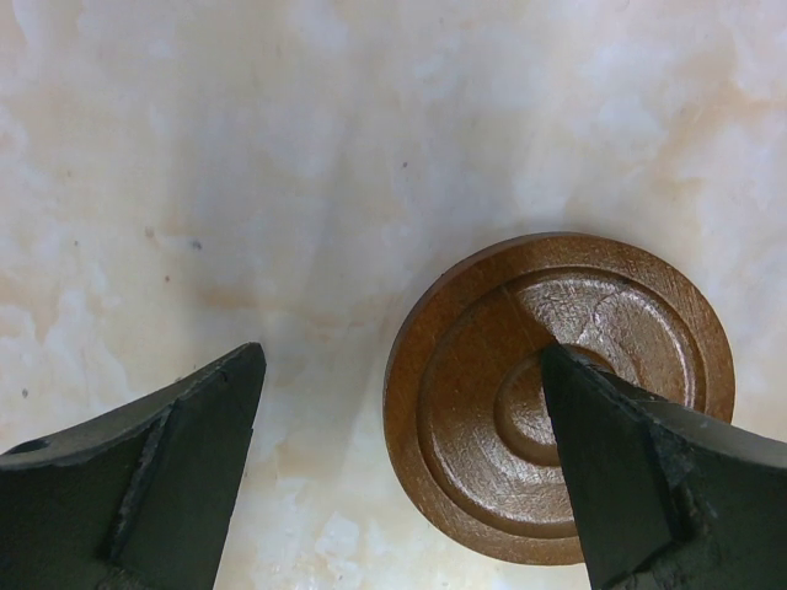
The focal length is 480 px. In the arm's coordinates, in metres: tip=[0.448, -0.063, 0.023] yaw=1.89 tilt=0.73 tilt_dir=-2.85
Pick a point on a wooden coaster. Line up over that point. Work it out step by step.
Wooden coaster: pixel (469, 427)
Where the gripper would land: (402, 357)
Offset right in the image ≈ 0.020 m
Offset up in the image ≈ -0.020 m
Image right, in the arm's axes = (cos(yaw), sin(yaw)) = (cos(1.89), sin(1.89)) = (-0.314, 0.949)
Image up, in the arm's axes = (-sin(yaw), cos(yaw)) = (-0.949, -0.314)
Move = offset right * image right + offset up * image up = 0.020 * (-0.314, 0.949) + (-0.020) * (-0.949, -0.314) = (0.013, 0.025) m
Goal = tip + move = (0.448, -0.063) + (0.013, 0.025) = (0.461, -0.038) m
Length of the move = sqrt(0.013^2 + 0.025^2) = 0.028 m
Lined up before the move (within 0.02 m)? 0.028 >= 0.02, so no
